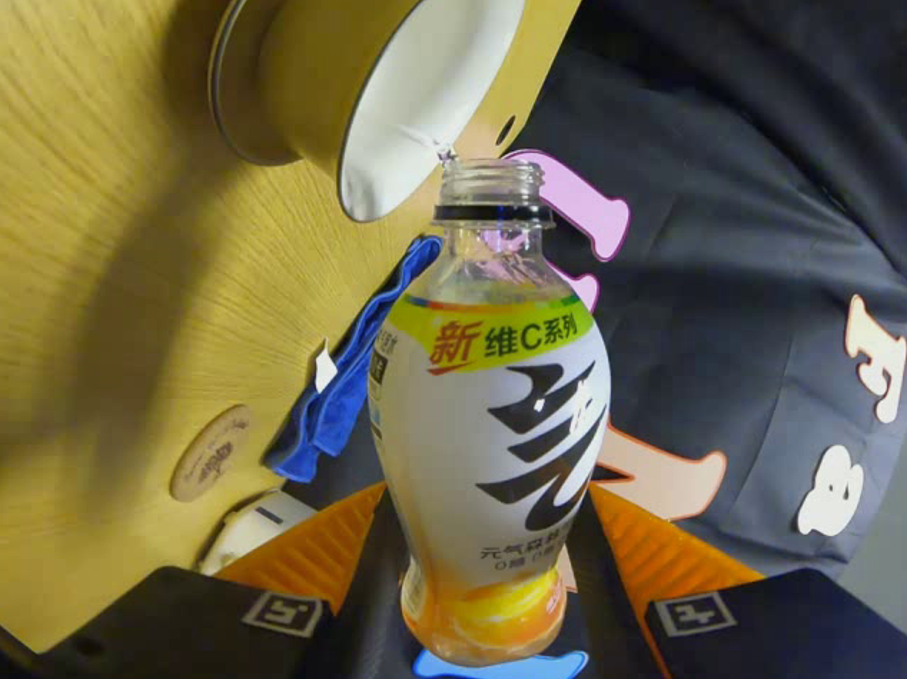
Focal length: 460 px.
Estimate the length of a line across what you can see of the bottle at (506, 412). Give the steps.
Actual span ≈ 5.1 cm
Opposite edges: (369, 412), (607, 412)
Span in pixels = 607 - 369 = 238 px
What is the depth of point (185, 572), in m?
0.060
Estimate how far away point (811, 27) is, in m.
0.683
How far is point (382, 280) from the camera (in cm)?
52.3
